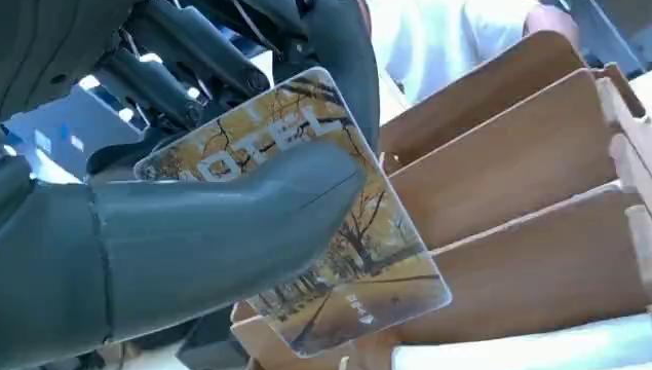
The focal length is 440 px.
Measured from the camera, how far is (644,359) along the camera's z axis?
11.2 centimetres

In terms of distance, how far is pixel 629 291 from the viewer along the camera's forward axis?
0.408ft

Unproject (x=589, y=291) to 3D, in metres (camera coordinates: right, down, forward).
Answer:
(0.077, 0.031, 0.129)

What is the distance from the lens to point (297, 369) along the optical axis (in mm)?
222

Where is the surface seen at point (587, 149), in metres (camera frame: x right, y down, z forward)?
(0.092, -0.013, 0.155)

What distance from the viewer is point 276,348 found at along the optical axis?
221mm

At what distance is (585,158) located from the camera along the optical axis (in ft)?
0.513

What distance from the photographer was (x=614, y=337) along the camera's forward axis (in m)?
0.118

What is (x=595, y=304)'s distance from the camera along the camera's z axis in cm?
13.1

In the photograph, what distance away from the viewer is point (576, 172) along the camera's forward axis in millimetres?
160
